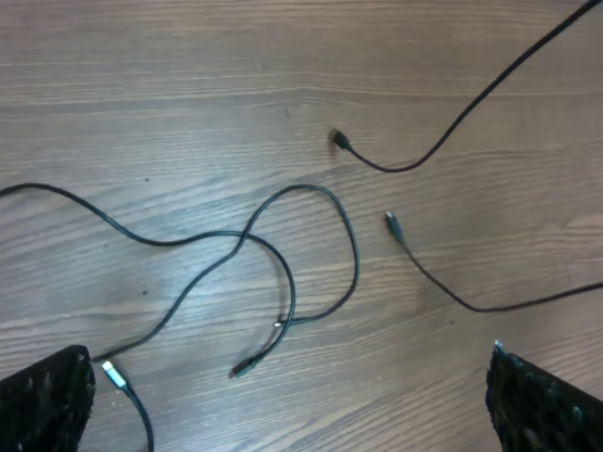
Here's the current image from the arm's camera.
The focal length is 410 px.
[request] Depth of point (418, 52) from the viewer?
[reply] About 0.582 m.
[request] Length of the straight line joining point (10, 252) and point (15, 156)?
[reply] About 0.095 m.
[request] Tell me: point (518, 315) or point (23, 180), which is nearer the camera?
[reply] Point (23, 180).
[request] At what distance from the camera does point (15, 156) appear?
[reply] About 0.393 m.
[request] Is point (259, 60) nearer to the camera than point (481, 134), or the other way round?
[reply] Point (259, 60).
[request] is point (10, 252) further away than 0.3 m from cam
Return a boolean.
[reply] True
